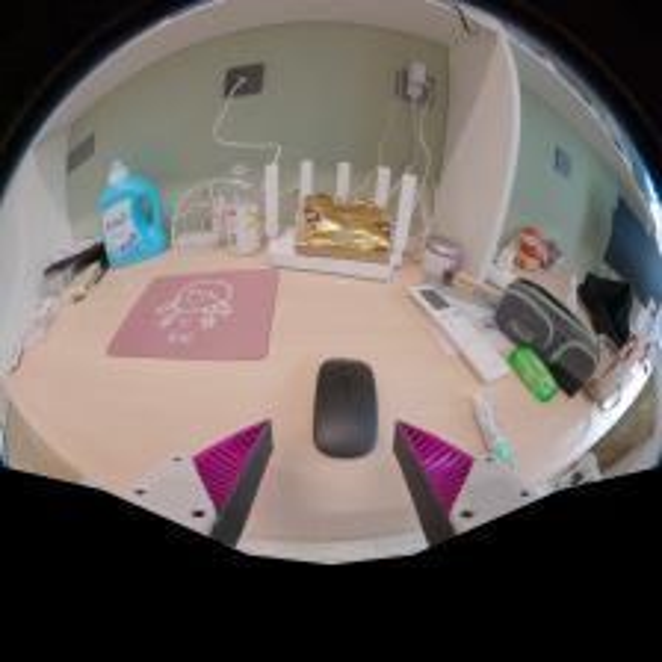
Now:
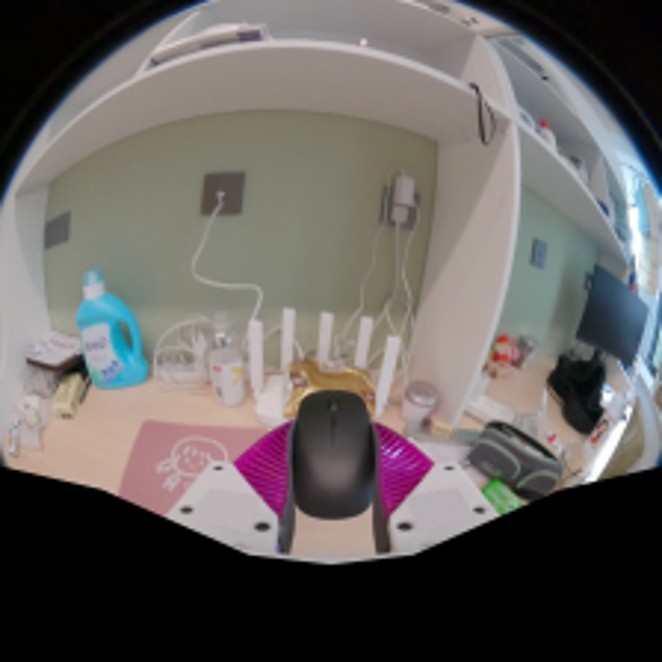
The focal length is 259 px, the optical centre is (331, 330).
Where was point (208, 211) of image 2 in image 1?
[229, 91]
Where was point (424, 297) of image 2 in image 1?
[445, 165]
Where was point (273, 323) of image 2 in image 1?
[292, 182]
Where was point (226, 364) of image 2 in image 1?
[241, 208]
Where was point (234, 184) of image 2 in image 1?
[255, 72]
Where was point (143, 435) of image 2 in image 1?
[151, 289]
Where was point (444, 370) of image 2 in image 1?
[467, 228]
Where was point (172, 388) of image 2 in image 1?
[189, 251]
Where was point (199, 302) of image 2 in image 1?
[220, 169]
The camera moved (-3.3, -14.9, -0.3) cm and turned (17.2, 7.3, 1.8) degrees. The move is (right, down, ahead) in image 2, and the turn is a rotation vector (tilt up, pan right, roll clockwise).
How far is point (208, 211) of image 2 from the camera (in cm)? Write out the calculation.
In image 1: (229, 91)
Lens distortion: too large to triangulate
Estimated depth ≈ 44.7 cm
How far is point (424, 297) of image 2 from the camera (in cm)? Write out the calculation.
In image 1: (445, 165)
Lens distortion: too large to triangulate
Estimated depth ≈ 58.3 cm
